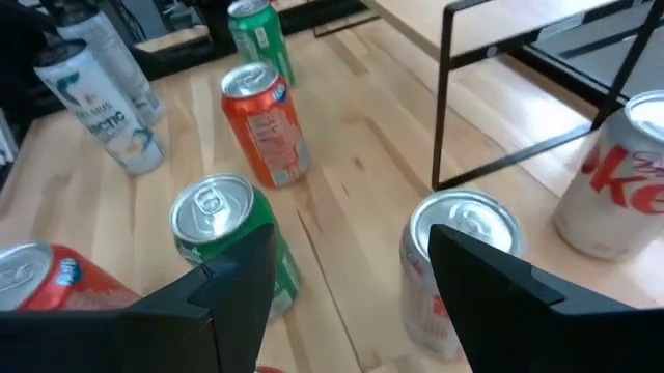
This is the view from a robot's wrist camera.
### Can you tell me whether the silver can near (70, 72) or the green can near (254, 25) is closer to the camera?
Closer: the silver can

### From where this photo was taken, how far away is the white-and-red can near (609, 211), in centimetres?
I'd say 23.0 cm.

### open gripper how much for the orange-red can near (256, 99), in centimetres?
My estimate is 6.1 cm.

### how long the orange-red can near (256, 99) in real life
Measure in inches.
Around 4.9 in long.

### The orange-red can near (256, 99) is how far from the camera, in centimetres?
The orange-red can near (256, 99) sits about 29.2 cm away.

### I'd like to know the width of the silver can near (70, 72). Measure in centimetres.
Best guess: 5.1 cm.

